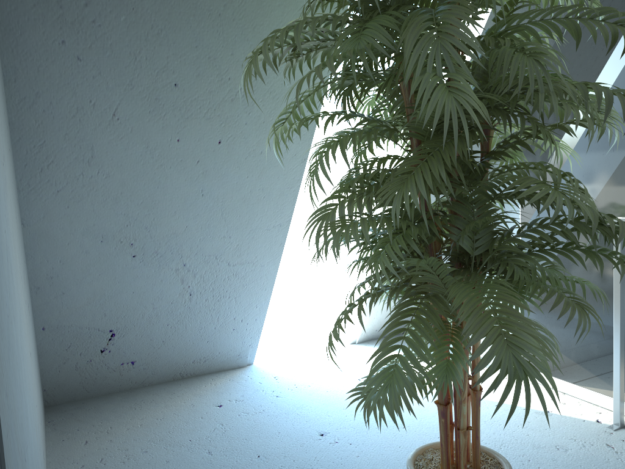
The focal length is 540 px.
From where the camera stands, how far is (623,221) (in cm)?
114

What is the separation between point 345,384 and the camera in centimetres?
283

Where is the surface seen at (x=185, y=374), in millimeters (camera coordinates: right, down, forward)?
(-706, 778, 3019)

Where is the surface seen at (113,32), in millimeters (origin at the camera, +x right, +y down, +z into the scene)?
(-620, -630, 1690)

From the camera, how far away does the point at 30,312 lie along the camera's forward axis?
2.09 m

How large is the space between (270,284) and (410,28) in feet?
6.15

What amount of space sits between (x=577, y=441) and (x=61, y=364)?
229cm

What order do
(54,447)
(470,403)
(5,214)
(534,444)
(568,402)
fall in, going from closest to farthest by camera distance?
(5,214)
(470,403)
(534,444)
(54,447)
(568,402)

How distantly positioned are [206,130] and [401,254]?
1.10 meters

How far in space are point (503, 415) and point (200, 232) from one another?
155 centimetres

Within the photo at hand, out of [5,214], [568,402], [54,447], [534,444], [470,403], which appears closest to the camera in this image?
[5,214]

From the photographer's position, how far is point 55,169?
1912 millimetres

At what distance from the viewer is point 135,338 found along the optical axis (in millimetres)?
2657

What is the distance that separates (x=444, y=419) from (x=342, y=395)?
50.2 inches

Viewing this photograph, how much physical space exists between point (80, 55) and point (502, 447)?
2.06 metres

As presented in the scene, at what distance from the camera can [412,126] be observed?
1288 millimetres

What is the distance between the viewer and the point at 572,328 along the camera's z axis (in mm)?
2513

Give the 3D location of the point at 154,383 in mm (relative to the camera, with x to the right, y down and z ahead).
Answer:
(-866, 812, 2959)

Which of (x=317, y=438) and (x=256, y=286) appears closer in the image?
(x=317, y=438)

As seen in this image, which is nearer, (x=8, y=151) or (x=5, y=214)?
(x=5, y=214)

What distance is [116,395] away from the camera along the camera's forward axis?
284cm

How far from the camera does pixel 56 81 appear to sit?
172 centimetres

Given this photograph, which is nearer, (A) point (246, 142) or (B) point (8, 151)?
(B) point (8, 151)
